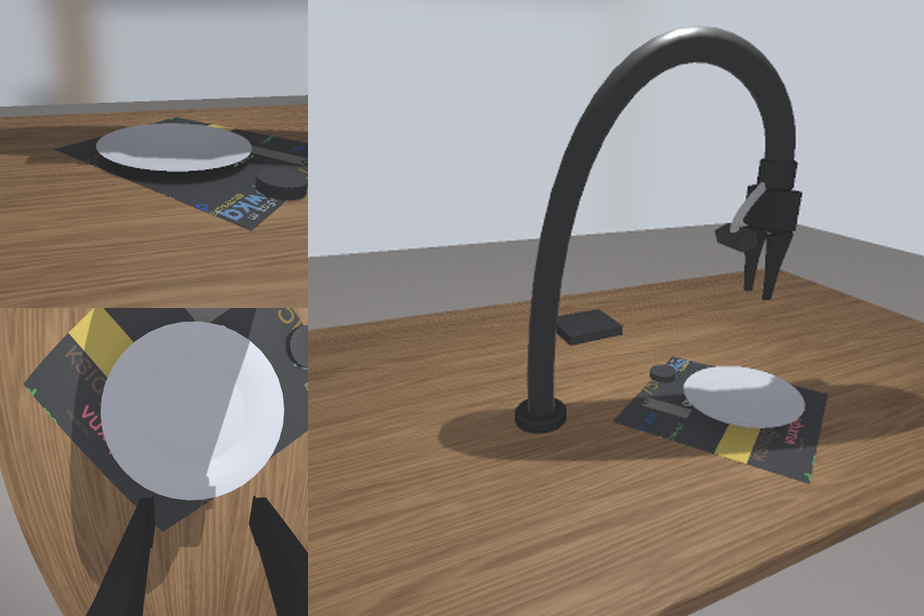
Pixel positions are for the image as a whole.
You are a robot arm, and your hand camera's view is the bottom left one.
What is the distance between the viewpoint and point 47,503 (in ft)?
1.272

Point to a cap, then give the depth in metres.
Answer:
(306, 346), 0.253 metres

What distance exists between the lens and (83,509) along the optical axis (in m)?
0.384

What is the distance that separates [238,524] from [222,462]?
4.43 inches

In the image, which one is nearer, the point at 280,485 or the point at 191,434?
the point at 191,434

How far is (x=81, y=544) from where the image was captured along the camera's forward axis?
1.355 feet

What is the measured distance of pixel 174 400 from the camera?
1.004ft

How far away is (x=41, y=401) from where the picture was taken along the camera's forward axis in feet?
1.064

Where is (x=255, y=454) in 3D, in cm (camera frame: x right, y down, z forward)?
(12.8, -0.9, 31.4)

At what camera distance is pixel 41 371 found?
308 millimetres

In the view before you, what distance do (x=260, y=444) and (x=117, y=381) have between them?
0.192 m

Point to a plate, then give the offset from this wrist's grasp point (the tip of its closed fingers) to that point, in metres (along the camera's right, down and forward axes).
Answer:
(192,410), offset (0.024, -0.084, 0.197)

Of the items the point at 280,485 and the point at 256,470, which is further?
the point at 280,485

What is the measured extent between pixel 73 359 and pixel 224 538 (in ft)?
1.099

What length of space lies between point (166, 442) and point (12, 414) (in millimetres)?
226

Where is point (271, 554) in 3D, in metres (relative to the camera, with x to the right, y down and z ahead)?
(0.041, 0.033, 0.082)

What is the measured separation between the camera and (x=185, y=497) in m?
0.342

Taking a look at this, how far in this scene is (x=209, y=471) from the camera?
0.333 m
